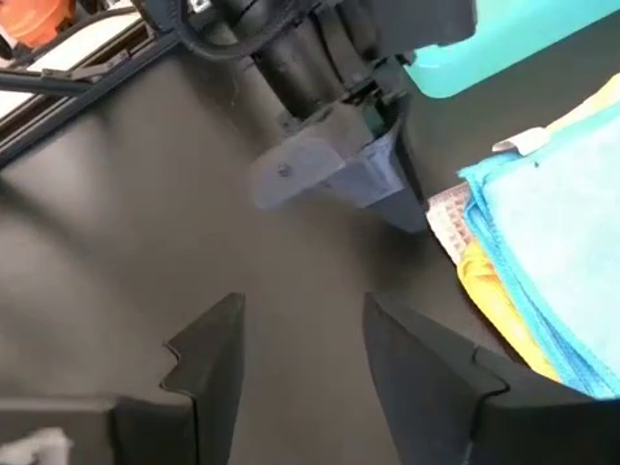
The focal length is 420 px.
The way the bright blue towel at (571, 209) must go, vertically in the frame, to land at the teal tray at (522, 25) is up.
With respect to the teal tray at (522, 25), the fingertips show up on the left side of the frame.
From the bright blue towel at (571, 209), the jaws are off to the left as seen in the photo.
